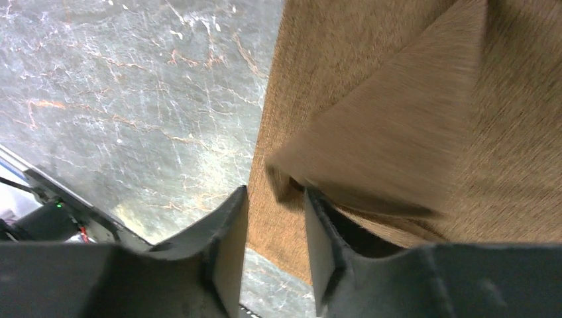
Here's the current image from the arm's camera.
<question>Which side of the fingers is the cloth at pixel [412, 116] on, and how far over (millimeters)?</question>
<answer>Right by 64 mm.</answer>
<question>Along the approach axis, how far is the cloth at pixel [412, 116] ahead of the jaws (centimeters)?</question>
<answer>Roughly 1.9 cm.</answer>
